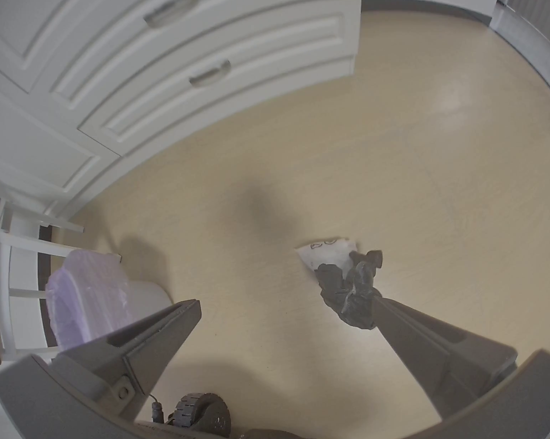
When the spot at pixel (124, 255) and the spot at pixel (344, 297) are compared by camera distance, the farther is the spot at pixel (124, 255).
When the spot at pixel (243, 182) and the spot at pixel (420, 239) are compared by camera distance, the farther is the spot at pixel (243, 182).
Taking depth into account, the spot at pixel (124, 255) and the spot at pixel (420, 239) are 80.8 cm apart.
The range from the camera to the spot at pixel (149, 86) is 32.3 cm.
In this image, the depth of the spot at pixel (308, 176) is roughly 41.1 cm.
